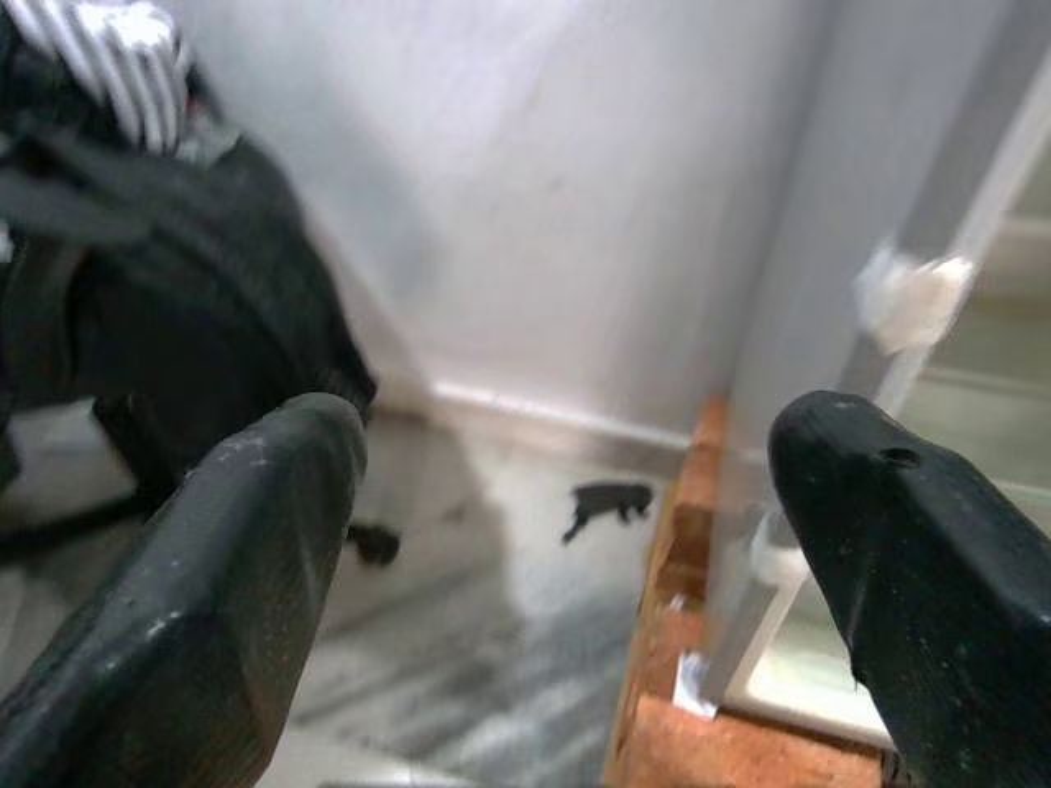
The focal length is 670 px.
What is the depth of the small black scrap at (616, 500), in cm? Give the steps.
True span ≈ 12.3 cm
Edge pixels: (574, 515), (650, 489)
Apparent span = √((650 − 574)² + (515 − 489)²) = 80 px
Depth = focal length × true span / apparent span = 670 × 12.3 / 80 = 103.0 cm
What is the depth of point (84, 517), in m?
0.842
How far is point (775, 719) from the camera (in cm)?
59.3
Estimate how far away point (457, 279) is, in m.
0.890
